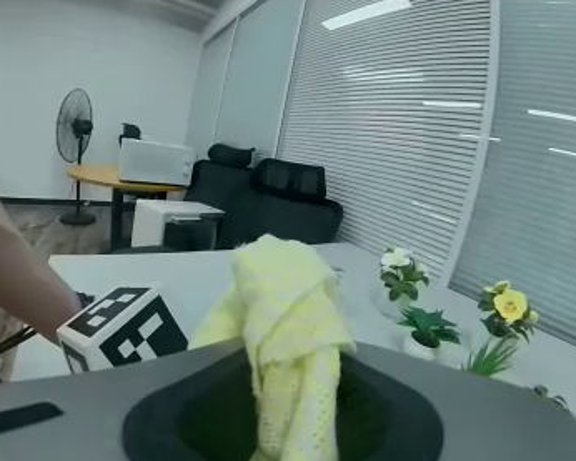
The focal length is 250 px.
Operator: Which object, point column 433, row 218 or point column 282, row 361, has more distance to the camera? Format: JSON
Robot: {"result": "point column 433, row 218"}
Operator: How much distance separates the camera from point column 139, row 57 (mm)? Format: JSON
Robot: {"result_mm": 2565}
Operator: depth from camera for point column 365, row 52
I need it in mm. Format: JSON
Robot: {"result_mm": 963}
